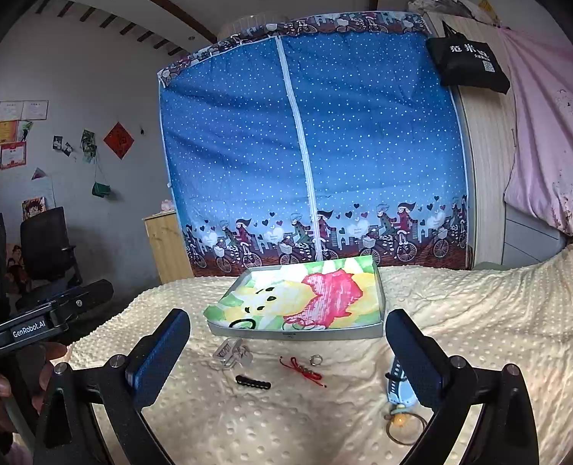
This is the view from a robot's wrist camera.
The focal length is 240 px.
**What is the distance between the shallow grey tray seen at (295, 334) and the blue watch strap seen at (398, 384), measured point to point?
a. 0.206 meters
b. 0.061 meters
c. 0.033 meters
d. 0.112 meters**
a

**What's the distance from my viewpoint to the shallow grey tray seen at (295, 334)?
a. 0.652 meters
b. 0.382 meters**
b

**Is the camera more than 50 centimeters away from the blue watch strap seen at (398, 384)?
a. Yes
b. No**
b

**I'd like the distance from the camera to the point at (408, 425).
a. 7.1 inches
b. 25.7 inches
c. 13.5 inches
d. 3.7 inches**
a

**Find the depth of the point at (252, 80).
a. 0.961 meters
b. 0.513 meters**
a

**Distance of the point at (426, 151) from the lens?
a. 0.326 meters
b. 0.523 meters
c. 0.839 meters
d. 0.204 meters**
c

